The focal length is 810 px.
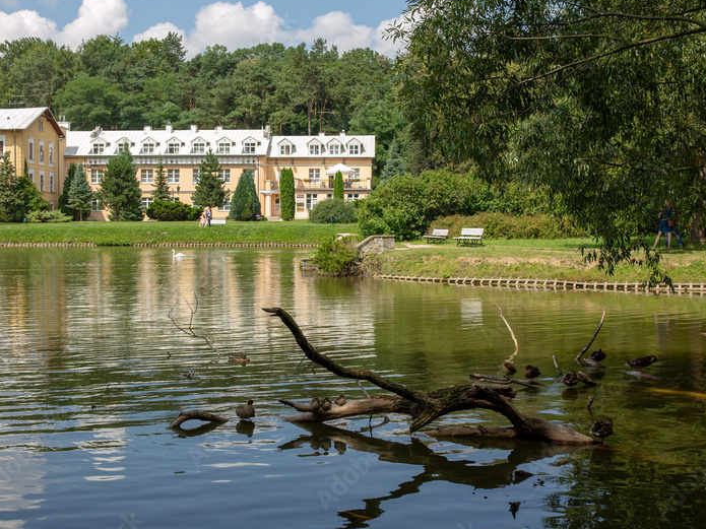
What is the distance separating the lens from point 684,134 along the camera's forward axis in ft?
39.4

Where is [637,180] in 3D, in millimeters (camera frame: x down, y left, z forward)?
(-1174, -3955, 11617)

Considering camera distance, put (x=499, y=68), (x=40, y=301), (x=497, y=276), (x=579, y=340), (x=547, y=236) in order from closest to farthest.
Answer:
1. (x=499, y=68)
2. (x=579, y=340)
3. (x=40, y=301)
4. (x=497, y=276)
5. (x=547, y=236)

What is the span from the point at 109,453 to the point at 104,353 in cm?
657

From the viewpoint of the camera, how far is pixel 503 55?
39.0 feet

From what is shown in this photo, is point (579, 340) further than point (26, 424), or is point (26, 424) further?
point (579, 340)

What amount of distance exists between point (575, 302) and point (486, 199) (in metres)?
24.6

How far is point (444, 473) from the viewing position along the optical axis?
8860mm

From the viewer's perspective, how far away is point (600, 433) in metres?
9.93

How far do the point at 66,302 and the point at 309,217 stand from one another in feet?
161

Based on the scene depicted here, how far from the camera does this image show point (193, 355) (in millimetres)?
15350

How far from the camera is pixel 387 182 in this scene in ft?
159

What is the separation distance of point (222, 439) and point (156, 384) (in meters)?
3.17

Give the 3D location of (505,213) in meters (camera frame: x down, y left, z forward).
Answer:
(-2.98, -8.92, 48.41)

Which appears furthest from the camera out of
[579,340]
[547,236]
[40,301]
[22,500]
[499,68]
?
[547,236]

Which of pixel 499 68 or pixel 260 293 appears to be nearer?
pixel 499 68

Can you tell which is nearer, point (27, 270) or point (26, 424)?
point (26, 424)

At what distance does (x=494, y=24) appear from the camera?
11.6 metres

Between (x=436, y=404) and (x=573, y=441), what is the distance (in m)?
1.73

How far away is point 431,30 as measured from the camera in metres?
12.0

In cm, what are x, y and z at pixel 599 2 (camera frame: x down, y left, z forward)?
(-372, -349, 1183)

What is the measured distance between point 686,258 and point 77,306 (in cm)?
2110

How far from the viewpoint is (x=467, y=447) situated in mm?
9883
